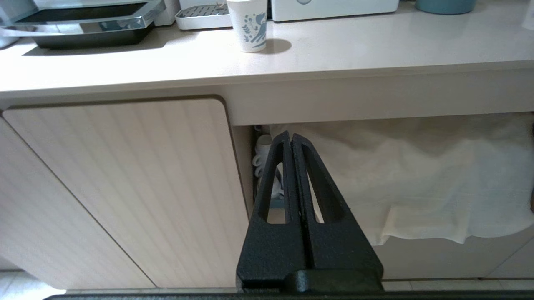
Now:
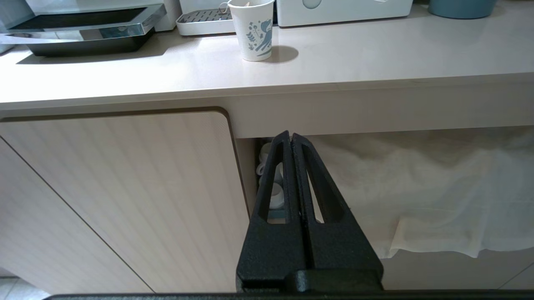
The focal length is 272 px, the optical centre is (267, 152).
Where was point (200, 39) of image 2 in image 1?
[198, 33]
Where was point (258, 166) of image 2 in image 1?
[255, 156]
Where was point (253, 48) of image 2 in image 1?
[249, 40]
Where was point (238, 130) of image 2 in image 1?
[234, 117]
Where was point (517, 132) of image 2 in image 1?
[501, 123]
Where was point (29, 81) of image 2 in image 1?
[34, 71]
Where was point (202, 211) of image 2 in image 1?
[200, 198]
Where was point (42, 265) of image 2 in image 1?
[43, 255]
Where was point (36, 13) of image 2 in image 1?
[40, 8]
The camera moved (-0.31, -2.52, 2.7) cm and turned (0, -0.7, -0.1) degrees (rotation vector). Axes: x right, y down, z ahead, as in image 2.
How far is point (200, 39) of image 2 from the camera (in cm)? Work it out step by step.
Same point in image 1: (198, 33)
Lens distortion: small
Without the rotation = (198, 33) rotated by (0, 0.7, 0.1) degrees = (202, 33)
Parallax in y = 33 - 39 = -6 px, too small to triangulate
Estimated depth ≈ 56.8 cm
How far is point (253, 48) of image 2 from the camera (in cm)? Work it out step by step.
Same point in image 1: (249, 40)
Lens distortion: small
Without the rotation = (249, 40) rotated by (0, 0.7, 0.1) degrees = (253, 40)
Parallax in y = 40 - 48 = -8 px, too small to triangulate
Estimated depth ≈ 45.0 cm
